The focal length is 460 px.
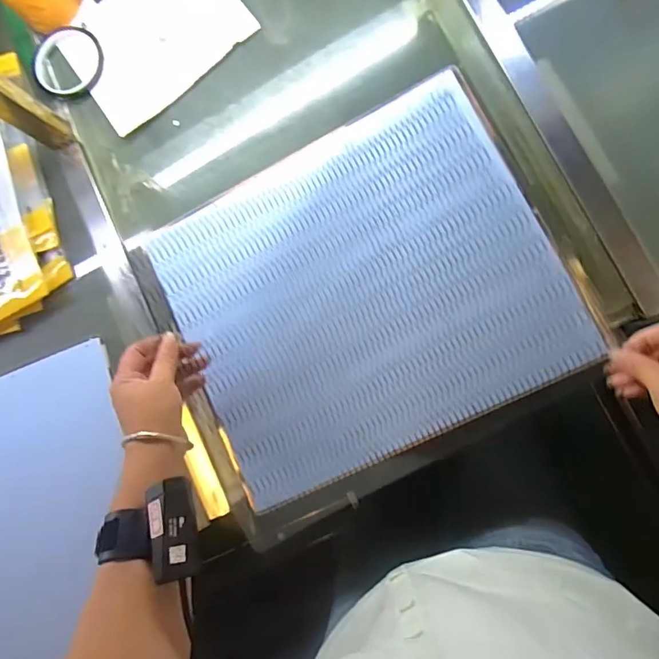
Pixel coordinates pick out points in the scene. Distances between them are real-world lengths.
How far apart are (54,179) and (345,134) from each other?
36.9cm

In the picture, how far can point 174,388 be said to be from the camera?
1.431 feet

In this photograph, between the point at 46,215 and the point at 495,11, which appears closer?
the point at 495,11

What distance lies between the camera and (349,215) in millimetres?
509

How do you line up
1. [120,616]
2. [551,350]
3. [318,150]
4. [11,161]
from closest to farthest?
1. [120,616]
2. [551,350]
3. [318,150]
4. [11,161]

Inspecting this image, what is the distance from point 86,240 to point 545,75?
0.554 meters

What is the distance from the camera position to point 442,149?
0.486m

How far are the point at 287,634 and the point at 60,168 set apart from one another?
0.771 meters

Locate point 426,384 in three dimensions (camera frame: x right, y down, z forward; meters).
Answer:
(0.102, 0.058, 0.483)

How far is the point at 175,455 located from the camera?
41.5 cm

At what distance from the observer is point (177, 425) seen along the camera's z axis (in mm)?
430

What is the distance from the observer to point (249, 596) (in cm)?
75.8

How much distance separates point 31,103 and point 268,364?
39.4 centimetres

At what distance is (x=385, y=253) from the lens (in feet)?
1.647

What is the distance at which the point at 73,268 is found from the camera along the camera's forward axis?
1.859 feet

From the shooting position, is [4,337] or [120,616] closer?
[120,616]

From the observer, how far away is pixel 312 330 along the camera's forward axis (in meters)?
0.504

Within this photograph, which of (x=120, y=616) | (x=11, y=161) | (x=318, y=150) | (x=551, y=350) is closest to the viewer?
(x=120, y=616)

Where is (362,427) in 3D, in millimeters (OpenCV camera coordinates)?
(36, 105, 492)

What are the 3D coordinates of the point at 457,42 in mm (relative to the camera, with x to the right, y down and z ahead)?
(139, -312, 498)

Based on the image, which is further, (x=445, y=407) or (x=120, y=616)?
(x=445, y=407)

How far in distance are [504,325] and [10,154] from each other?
2.065 ft

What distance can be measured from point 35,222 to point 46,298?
0.096 meters
